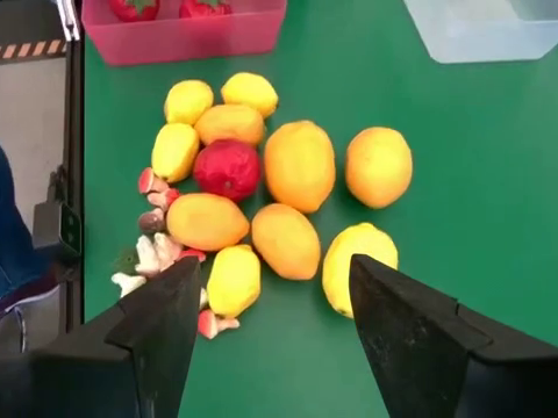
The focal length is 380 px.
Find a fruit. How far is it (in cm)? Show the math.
Pixel: (284, 232)
Edges: (262, 209), (314, 275)
Size in pixels = √((314 − 262)² + (275 − 209)²) = 84 px
Real size ≈ 8.0 cm
Depth = focal length × real size ÷ size in pixels = 380 × 8.0 ÷ 84 = 36.2 cm
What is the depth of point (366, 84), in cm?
52.1
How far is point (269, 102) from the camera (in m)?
0.46
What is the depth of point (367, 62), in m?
0.54
